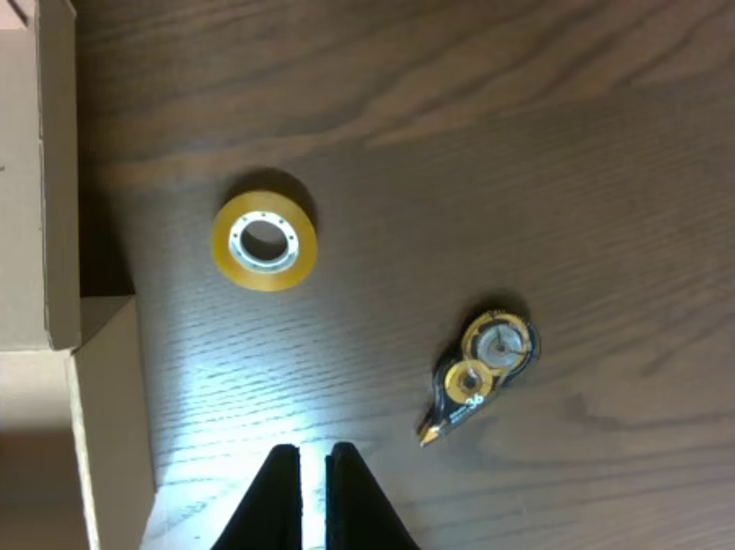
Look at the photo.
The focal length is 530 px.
sensor-to-yellow tape roll at column 258, row 274 distance (inches): 11.3
required jaw opening for the yellow tape roll at column 258, row 274 (inches): 2.1
